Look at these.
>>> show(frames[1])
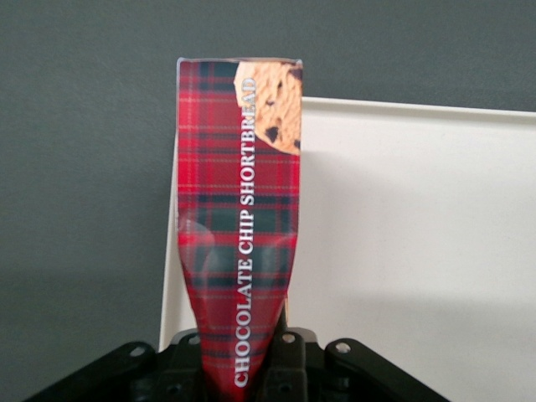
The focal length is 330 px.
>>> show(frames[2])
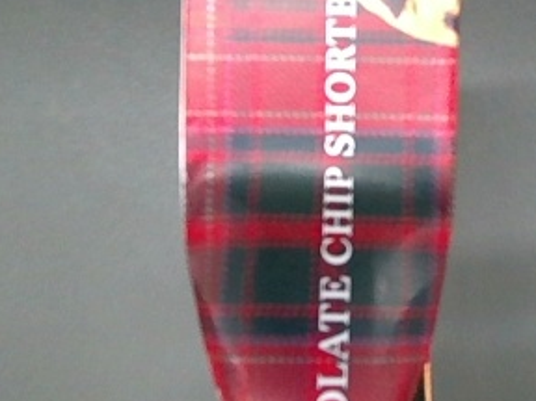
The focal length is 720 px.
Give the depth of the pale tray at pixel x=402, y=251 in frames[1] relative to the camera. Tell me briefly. Maybe 23.2 cm.
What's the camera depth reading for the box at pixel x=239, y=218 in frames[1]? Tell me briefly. 9.3 cm, roughly.
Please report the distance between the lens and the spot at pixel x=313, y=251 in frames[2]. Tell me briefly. Maybe 9.1 cm.
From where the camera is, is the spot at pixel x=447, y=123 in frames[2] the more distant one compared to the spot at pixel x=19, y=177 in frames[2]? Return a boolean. false
